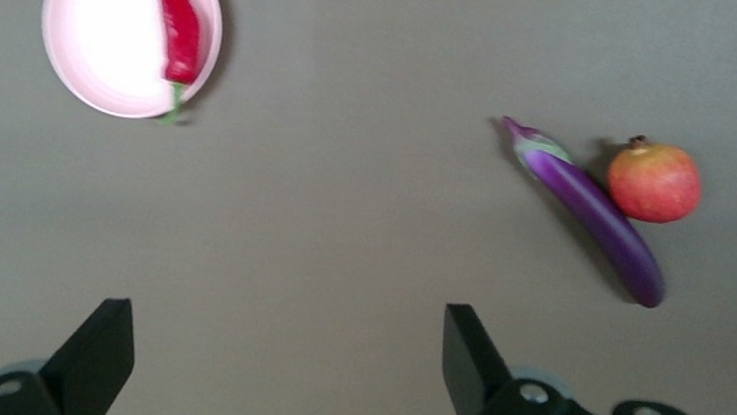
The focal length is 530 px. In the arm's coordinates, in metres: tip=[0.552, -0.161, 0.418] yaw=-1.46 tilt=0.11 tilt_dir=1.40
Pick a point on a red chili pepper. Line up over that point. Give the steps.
Red chili pepper: pixel (179, 15)
Spot straight below the gripper: (354, 168)
Offset right in the picture ≈ -0.175 m
Offset up in the picture ≈ 0.165 m
Picture right, in the arm's axes = (cos(yaw), sin(yaw)) = (cos(-1.46), sin(-1.46)) = (0.111, -0.994)
Picture up, in the arm's axes = (-sin(yaw), cos(yaw)) = (0.994, 0.111)
Move = offset right × picture right + offset up × picture up = -0.175 × (0.111, -0.994) + 0.165 × (0.994, 0.111) = (0.145, 0.192) m
Goal = tip + move = (0.552, -0.161) + (0.145, 0.192) = (0.697, 0.031) m
Length of the move = √(0.145² + 0.192²) = 0.241 m
Lined up before moving (within 0.02 m)? 0.241 ≥ 0.02, so no
